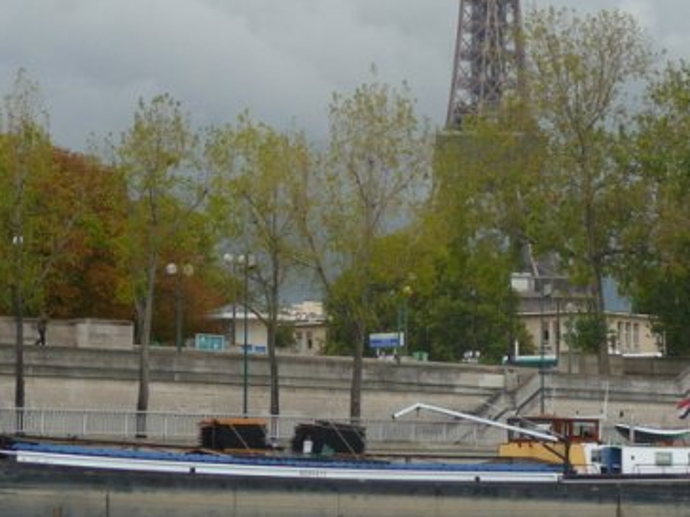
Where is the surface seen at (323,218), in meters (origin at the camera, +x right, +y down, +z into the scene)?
(-0.81, -1.48, 78.60)

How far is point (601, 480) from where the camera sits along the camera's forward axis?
6440 cm

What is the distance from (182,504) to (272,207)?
22172mm

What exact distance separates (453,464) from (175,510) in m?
9.06

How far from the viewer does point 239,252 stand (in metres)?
77.6

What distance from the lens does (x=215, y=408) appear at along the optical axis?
255ft

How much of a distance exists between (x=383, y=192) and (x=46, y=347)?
14079 millimetres

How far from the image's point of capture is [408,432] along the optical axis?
2881 inches

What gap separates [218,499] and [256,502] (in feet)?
3.83

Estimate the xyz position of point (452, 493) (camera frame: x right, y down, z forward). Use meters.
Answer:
(3.06, 6.72, 61.04)

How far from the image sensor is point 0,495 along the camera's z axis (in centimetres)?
5401

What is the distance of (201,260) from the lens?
79.4 metres

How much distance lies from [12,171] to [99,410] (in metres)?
9.03

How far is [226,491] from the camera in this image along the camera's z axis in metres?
57.5

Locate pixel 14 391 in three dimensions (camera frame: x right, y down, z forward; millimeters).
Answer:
(-11158, 4468, 71585)

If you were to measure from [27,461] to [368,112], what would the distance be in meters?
28.6

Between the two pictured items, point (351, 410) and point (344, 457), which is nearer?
point (344, 457)

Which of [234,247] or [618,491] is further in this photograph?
[234,247]

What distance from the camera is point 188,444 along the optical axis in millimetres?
66270

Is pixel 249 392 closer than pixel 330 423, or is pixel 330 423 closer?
pixel 330 423

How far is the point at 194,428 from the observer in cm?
6976
